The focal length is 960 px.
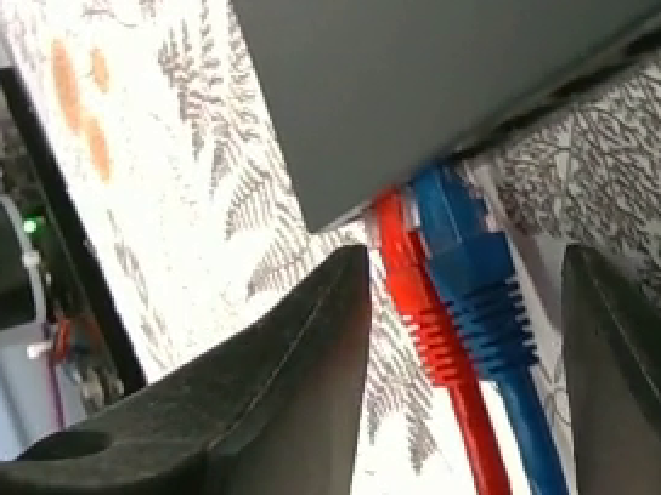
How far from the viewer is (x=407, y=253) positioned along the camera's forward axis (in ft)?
0.516

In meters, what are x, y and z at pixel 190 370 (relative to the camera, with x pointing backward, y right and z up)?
(-0.099, -0.013, -0.012)

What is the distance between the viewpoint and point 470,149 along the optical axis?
14.1 centimetres

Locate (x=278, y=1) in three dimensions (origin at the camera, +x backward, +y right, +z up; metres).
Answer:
(-0.161, -0.009, 0.042)

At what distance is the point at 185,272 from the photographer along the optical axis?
1.076ft

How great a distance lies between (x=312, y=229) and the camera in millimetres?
173

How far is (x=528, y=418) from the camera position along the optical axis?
14.9 cm

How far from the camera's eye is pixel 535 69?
0.358 ft

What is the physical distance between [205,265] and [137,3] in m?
0.085

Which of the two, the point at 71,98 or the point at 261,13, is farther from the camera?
the point at 71,98

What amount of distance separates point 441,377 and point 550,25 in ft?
0.248

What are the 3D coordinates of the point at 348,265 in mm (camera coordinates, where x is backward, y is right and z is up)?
(-135, 3, -2)

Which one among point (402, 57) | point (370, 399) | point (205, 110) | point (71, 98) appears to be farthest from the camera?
point (71, 98)

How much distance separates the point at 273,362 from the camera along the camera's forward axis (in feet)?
0.323

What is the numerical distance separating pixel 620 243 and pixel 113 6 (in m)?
0.235

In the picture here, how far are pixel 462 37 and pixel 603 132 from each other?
0.031 m

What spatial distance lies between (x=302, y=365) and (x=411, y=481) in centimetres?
13.4

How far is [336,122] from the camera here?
0.155 metres

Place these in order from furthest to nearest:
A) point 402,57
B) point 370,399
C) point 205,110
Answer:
1. point 205,110
2. point 370,399
3. point 402,57

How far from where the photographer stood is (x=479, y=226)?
0.150 m

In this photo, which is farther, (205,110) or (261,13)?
(205,110)

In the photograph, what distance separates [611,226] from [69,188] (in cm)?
34.3
